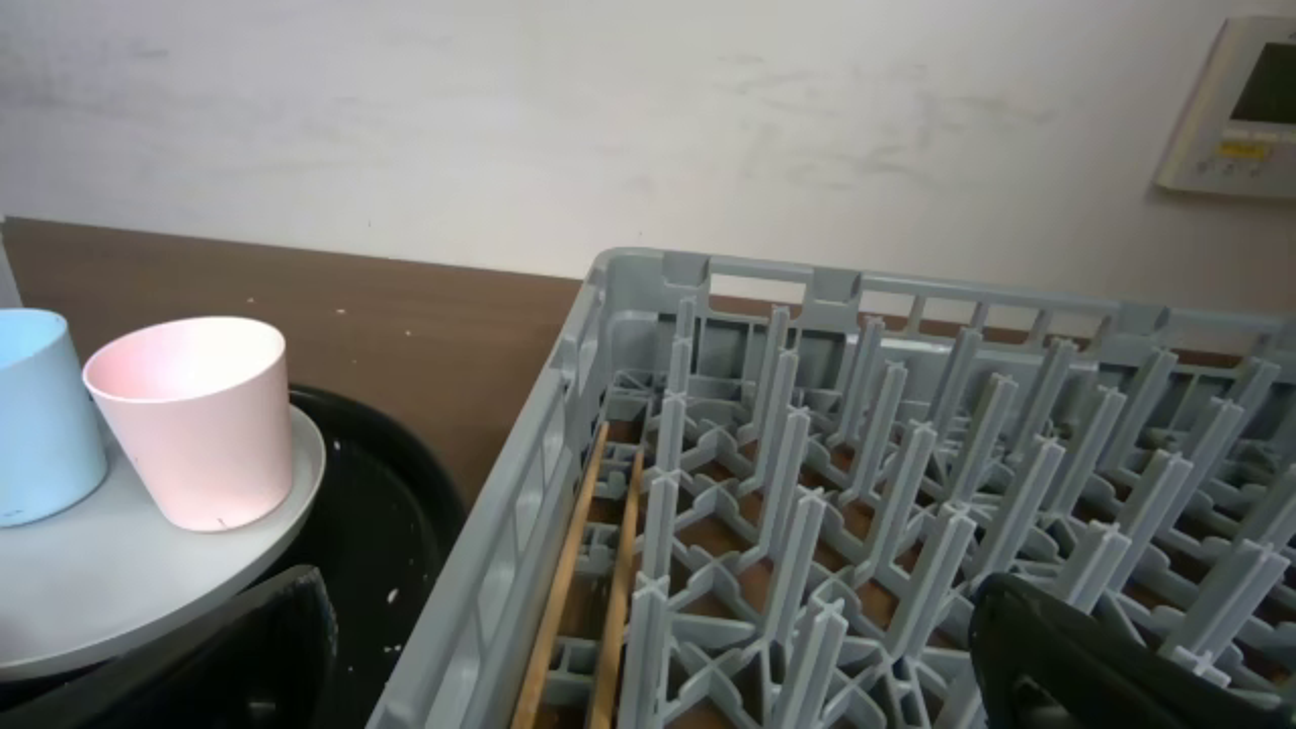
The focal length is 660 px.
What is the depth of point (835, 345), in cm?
43.5
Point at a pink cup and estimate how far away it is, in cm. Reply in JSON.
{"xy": [217, 456], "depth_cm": 28.7}
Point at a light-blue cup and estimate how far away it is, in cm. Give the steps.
Location: (51, 446)
Edge pixels: (53, 314), (53, 513)
Span in pixels = 513 - 314 = 199 px
Actual span ≈ 9.7 cm
Depth = focal length · actual span / span in pixels = 660 · 9.7 / 199 = 32.2 cm
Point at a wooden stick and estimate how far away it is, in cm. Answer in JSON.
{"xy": [537, 667], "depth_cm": 24.9}
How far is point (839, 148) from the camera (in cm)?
54.9
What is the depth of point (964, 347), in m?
0.388
